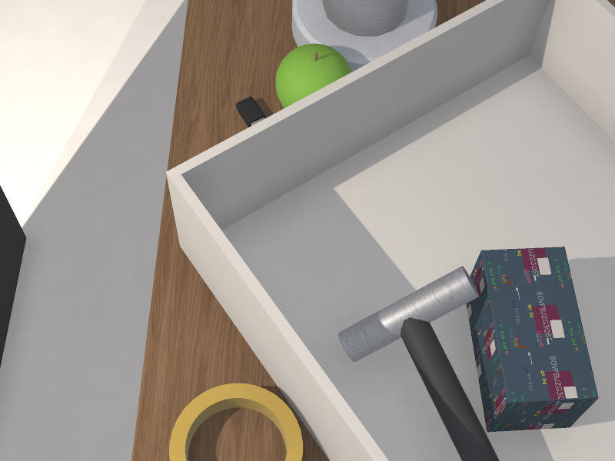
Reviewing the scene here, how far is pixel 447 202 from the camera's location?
81.7 cm

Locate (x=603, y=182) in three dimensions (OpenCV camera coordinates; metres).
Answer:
(0.268, -0.044, 0.833)

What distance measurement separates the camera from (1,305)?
4.838ft

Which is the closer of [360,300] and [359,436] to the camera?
[359,436]

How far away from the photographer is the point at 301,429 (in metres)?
0.717

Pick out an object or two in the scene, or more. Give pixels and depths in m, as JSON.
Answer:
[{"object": "hammer", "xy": [428, 354], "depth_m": 0.687}]

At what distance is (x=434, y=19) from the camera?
87.9 cm

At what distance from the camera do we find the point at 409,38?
865mm

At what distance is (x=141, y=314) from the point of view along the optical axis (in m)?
1.533

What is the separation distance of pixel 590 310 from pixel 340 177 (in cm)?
24.3

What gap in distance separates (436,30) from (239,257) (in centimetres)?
26.4

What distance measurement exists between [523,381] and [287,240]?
240 millimetres

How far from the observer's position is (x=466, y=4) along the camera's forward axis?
3.061 ft

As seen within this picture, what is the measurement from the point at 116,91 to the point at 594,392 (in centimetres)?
129.0

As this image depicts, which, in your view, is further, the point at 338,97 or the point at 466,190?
the point at 466,190

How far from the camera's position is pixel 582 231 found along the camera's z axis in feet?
2.648

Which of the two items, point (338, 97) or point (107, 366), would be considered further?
point (107, 366)

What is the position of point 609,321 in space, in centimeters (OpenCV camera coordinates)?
(25.2, 7.6, 76.7)
